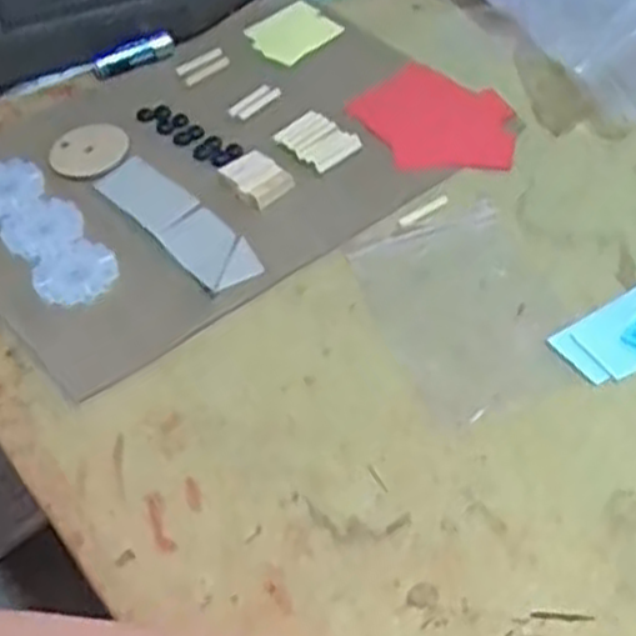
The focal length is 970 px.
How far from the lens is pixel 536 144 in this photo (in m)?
0.523

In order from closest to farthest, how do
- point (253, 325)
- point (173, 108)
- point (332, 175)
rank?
point (253, 325)
point (332, 175)
point (173, 108)

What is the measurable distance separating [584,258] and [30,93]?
34.4cm

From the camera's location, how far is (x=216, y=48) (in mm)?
608

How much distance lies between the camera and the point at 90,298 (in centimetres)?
47.1

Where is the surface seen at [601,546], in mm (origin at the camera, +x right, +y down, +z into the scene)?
(105, 85, 354)

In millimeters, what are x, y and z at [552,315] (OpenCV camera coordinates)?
(106, -1, 435)

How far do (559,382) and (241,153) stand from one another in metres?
0.217

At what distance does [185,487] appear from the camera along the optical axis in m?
0.393

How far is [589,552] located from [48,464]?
0.219 metres

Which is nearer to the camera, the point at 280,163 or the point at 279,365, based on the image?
the point at 279,365

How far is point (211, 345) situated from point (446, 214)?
0.137 meters

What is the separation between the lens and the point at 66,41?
608 millimetres

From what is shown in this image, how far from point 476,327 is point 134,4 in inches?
12.59

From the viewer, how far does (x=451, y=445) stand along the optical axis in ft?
1.286

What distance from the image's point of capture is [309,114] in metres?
0.550

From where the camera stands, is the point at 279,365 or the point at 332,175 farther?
the point at 332,175

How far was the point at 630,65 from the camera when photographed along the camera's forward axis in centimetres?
50.3

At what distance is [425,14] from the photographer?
626mm

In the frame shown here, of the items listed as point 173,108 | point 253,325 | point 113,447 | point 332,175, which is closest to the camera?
point 113,447

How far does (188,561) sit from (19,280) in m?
0.180

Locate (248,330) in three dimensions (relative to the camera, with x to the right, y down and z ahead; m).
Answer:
(-0.032, 0.006, 0.446)

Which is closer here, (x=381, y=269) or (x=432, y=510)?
(x=432, y=510)
